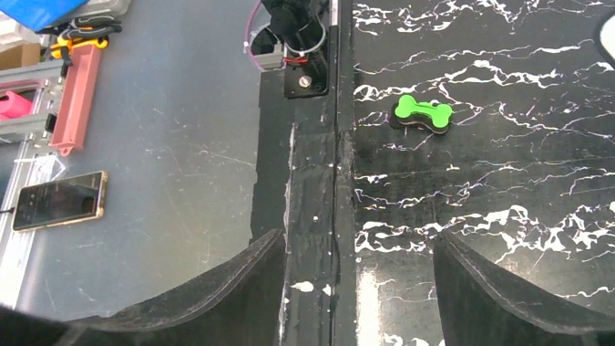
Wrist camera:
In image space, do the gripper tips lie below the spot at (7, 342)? no
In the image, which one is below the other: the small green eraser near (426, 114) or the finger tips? the finger tips
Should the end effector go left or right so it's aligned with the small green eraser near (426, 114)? right
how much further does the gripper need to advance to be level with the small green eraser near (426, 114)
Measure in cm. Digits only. 32.4
